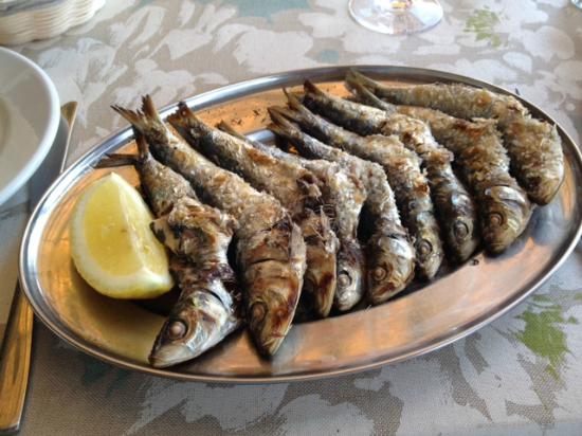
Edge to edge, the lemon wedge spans 4.5 cm.
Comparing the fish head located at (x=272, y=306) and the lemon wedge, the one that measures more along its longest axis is the lemon wedge.
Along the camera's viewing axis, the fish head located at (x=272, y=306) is 42.0 cm out.
